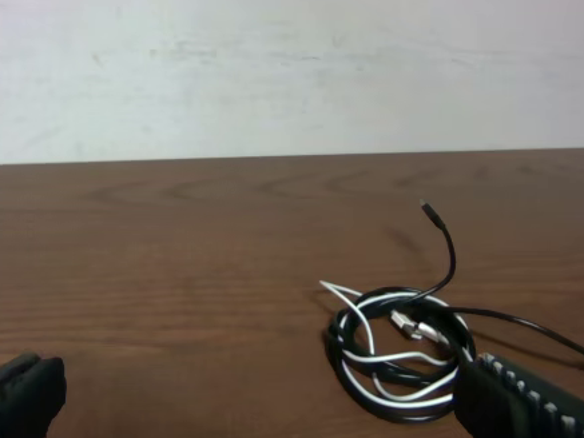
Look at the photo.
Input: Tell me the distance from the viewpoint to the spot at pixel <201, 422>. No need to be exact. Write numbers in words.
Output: Two hundred sixty-one millimetres
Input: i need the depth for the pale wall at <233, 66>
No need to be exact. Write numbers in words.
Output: Five hundred fifty-two millimetres
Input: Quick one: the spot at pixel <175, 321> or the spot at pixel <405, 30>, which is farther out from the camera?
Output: The spot at pixel <405, 30>
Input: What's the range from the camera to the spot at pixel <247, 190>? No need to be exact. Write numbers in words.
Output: Five hundred thirty-four millimetres
